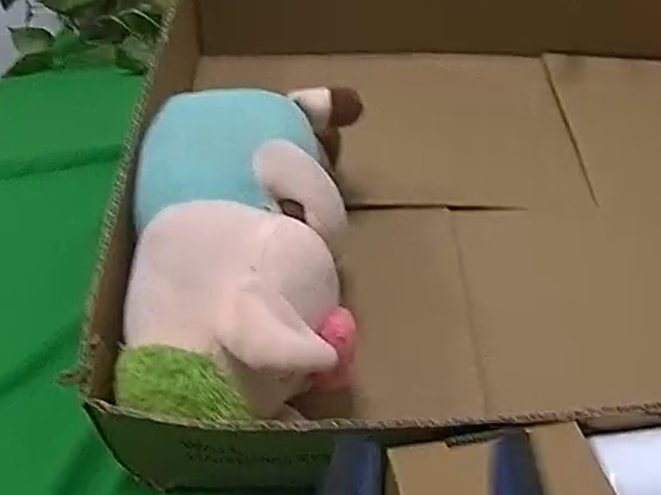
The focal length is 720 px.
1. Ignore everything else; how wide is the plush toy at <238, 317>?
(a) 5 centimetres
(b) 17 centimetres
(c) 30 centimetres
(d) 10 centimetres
d
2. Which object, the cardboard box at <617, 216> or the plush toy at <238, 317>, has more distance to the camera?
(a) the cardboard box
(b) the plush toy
a
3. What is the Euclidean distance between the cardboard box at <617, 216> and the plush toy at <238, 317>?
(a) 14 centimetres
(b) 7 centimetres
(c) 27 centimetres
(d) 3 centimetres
c
